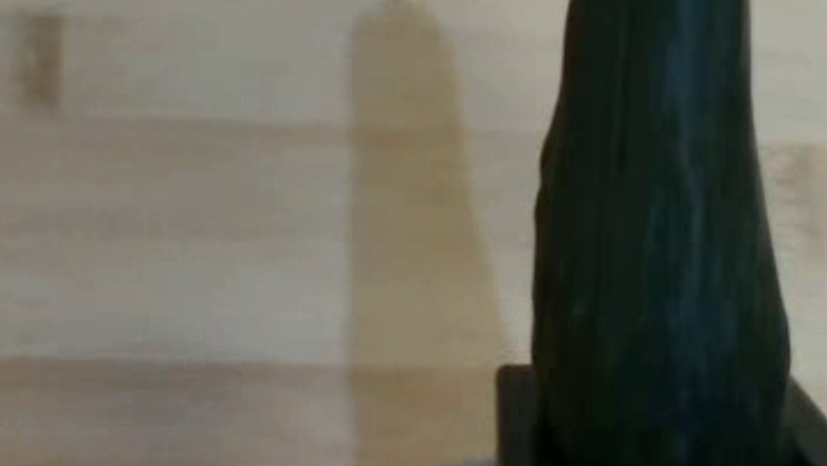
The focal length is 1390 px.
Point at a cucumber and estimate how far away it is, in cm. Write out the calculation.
Position in the image: (657, 298)
Edge pixels: (540, 160), (756, 160)
Size in the image = 756 − 540 = 216 px
Actual size ≈ 2.5 cm
Depth = focal length × actual size / size in the image = 1390 × 2.5 / 216 = 16.1 cm
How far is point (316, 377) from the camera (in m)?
0.261
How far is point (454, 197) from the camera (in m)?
0.274
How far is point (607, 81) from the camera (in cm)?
15.6
